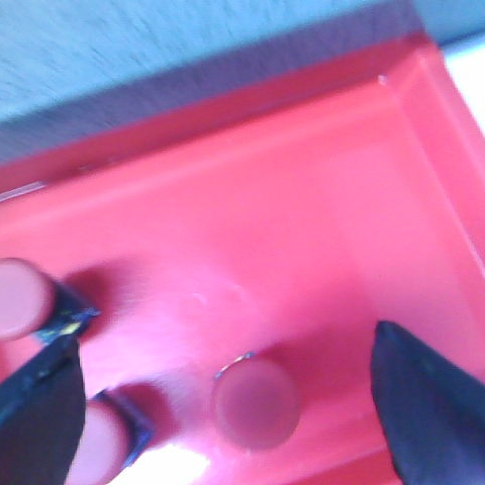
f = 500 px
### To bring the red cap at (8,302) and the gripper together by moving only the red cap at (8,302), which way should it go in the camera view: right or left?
Right

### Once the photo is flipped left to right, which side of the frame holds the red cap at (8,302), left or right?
Right

